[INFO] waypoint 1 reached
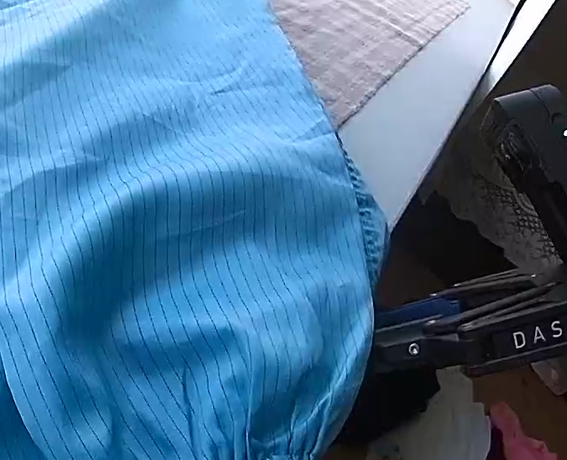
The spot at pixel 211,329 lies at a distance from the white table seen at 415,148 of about 25 centimetres.
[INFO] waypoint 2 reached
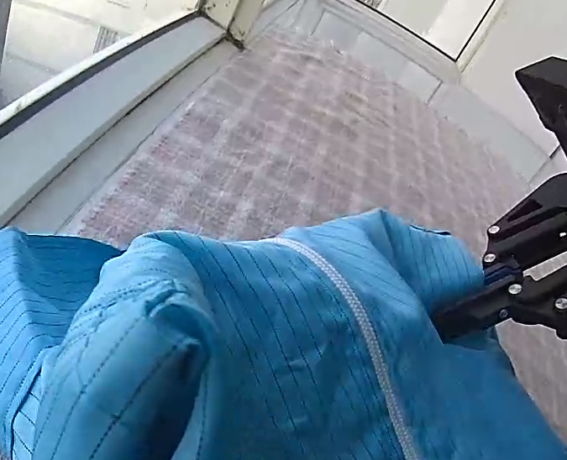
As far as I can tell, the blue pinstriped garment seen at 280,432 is 16 centimetres from the camera.
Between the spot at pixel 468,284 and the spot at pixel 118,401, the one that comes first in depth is the spot at pixel 118,401.
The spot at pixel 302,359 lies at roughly 18 centimetres from the camera.
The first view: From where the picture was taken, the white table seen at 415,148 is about 38 centimetres away.
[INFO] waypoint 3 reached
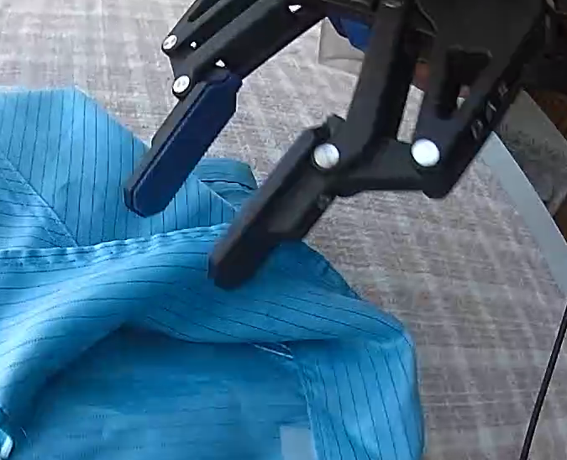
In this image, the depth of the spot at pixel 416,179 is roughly 13 centimetres.
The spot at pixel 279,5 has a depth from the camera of 17 centimetres.
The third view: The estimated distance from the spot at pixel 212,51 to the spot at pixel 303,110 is 29 centimetres.
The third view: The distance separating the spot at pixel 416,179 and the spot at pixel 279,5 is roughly 8 centimetres.
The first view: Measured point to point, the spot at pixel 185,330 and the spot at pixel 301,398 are 5 centimetres apart.
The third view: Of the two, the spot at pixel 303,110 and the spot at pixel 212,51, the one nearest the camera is the spot at pixel 212,51.
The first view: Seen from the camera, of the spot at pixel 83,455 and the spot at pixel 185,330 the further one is the spot at pixel 185,330.
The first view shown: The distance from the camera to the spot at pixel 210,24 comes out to 35 centimetres.
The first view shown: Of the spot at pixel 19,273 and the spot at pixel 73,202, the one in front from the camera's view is the spot at pixel 19,273.
